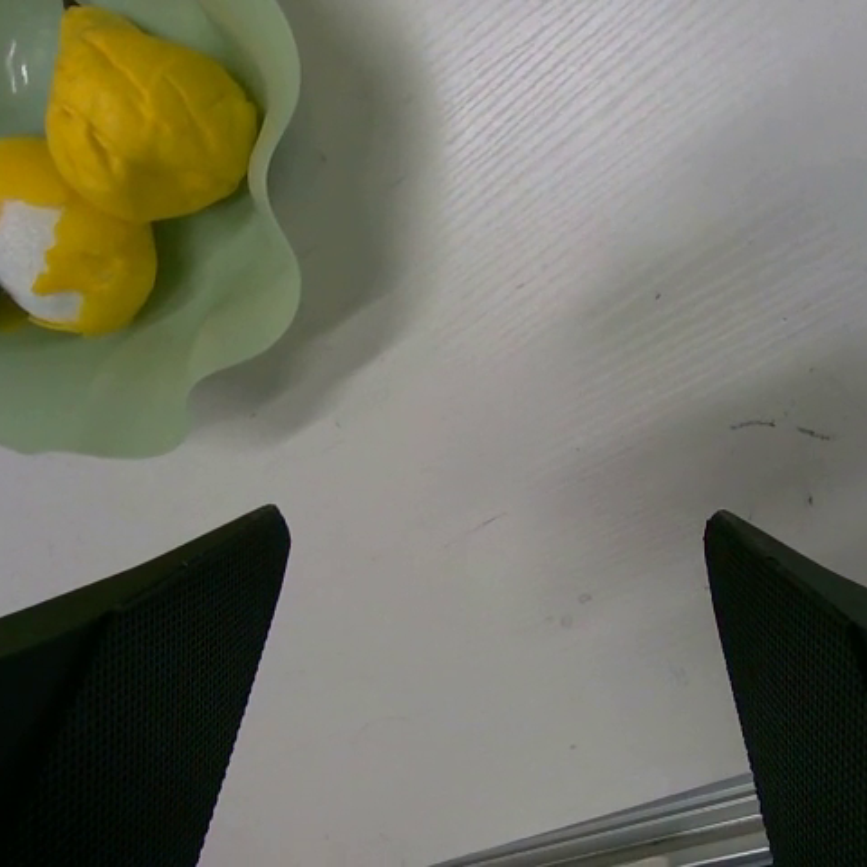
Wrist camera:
(1) If I wanted my jaws lined up with the lemon-like fruit near column 73, row 262, how far would I slide sideways?
Solution: left: 0.160 m
(2) What is the projected distance from the fingertips to the yellow fruit near column 152, row 130 along the approach direction?
Solution: about 0.134 m
(3) Is the fruit bowl near column 37, row 389 less than 0.1 m from the gripper's fingertips? Return a boolean.
Solution: false
(4) How far should the end effector advance along its axis to be level with the lemon-like fruit near column 73, row 262?
Solution: about 0.131 m
(5) Say whether the arm needs to shift left or right to align with the yellow fruit near column 152, row 130.
Solution: left
